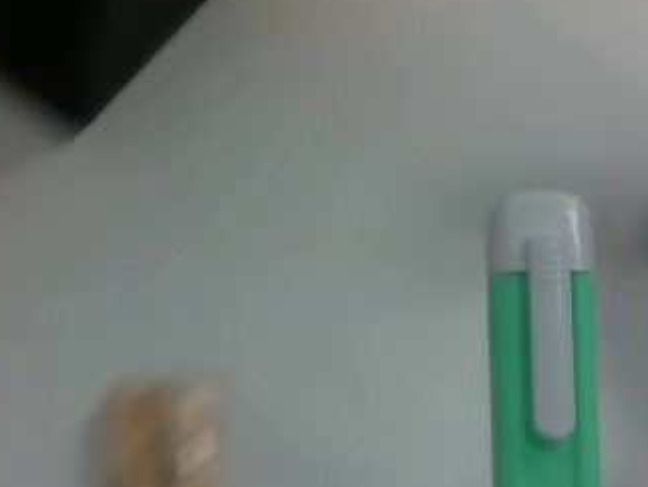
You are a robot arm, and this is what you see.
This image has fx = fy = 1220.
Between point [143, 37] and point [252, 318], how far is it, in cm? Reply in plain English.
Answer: The Euclidean distance from point [252, 318] to point [143, 37] measures 7.8 centimeters.
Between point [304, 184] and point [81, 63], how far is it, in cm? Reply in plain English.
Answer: The Euclidean distance from point [81, 63] to point [304, 184] measures 6.9 centimeters.
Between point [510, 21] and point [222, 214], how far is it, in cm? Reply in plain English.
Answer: The Euclidean distance from point [222, 214] to point [510, 21] measures 12.1 centimeters.
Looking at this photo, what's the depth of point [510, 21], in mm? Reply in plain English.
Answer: The depth of point [510, 21] is 378 millimeters.
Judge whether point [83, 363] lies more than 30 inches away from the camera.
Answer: No
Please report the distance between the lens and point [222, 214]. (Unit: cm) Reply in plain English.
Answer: Seen from the camera, point [222, 214] lies at a depth of 31.1 centimeters.
